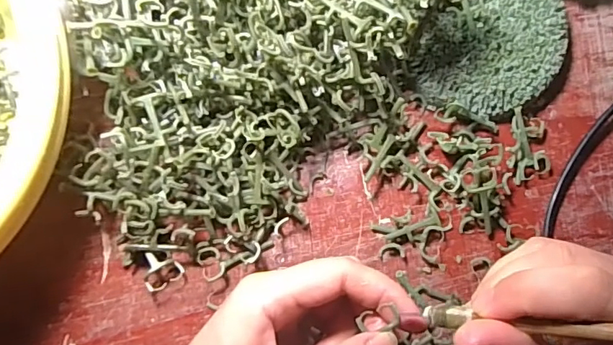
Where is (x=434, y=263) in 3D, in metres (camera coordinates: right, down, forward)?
(0.078, 0.056, 0.294)

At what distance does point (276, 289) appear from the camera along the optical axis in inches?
8.72

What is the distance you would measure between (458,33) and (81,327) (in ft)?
0.900

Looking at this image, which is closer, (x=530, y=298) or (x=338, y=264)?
(x=530, y=298)

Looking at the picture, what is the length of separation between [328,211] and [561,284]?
0.524ft

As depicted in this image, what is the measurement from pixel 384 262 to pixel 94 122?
185mm

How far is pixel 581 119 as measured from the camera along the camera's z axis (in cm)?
30.4

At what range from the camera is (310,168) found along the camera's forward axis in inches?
12.14

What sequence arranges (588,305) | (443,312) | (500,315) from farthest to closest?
1. (443,312)
2. (500,315)
3. (588,305)

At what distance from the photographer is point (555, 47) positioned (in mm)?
289

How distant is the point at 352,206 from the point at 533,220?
0.114 m

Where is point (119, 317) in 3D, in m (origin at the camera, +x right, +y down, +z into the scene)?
(-0.105, 0.084, 0.302)

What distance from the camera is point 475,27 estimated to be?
289 millimetres

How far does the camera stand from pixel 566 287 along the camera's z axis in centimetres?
16.2

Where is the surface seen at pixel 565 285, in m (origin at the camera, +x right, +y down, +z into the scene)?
(0.091, 0.039, 0.162)

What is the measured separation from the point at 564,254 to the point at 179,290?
8.39 inches

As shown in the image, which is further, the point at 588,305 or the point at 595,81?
the point at 595,81

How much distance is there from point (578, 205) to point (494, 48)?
0.112 meters

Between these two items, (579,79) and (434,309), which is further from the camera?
(579,79)

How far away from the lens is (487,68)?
28.9 centimetres

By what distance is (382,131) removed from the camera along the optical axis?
295mm

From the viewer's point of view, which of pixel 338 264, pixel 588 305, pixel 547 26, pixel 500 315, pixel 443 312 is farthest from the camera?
pixel 547 26

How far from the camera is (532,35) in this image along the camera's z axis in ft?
0.948
